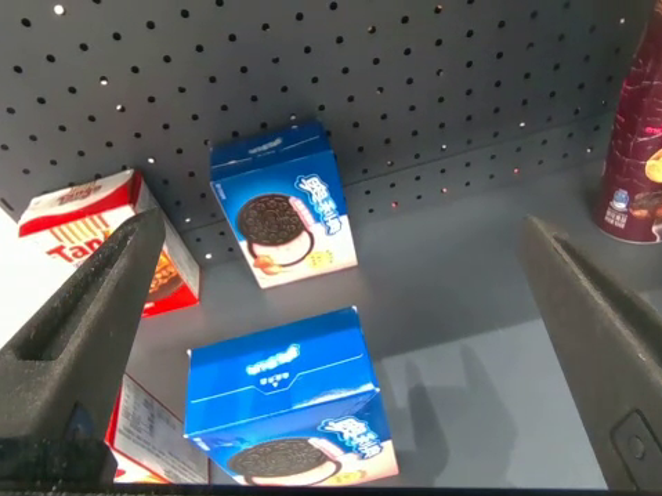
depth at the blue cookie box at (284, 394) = 211 mm
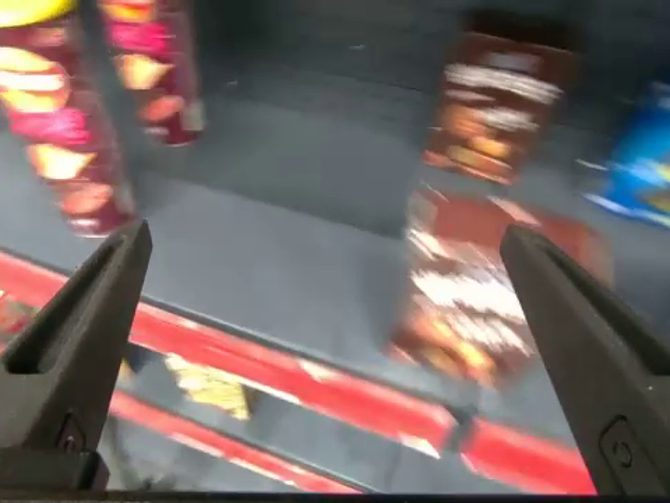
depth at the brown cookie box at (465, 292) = 294 mm
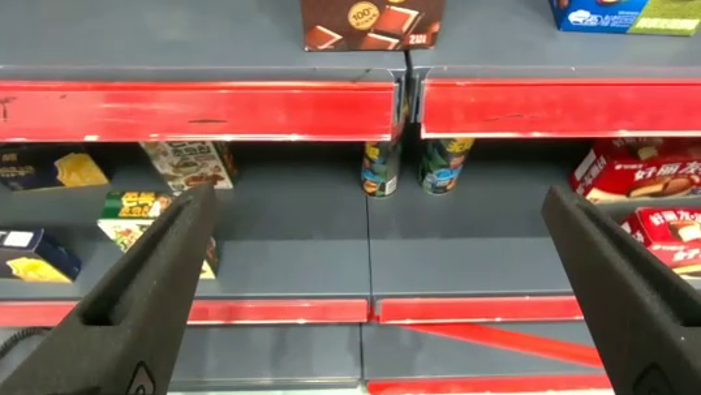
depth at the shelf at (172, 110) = 306 mm
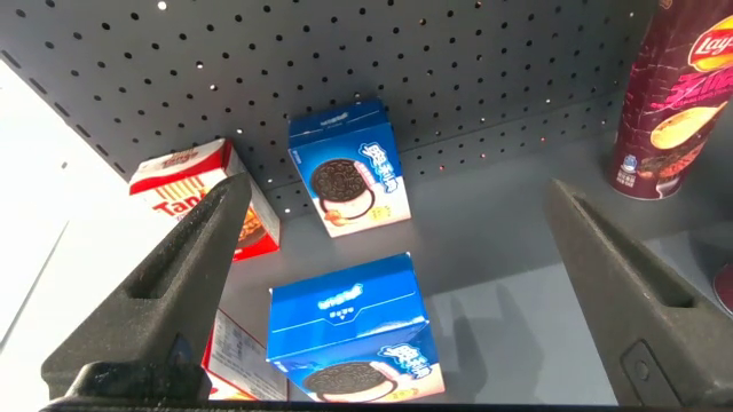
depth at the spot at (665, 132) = 325 mm
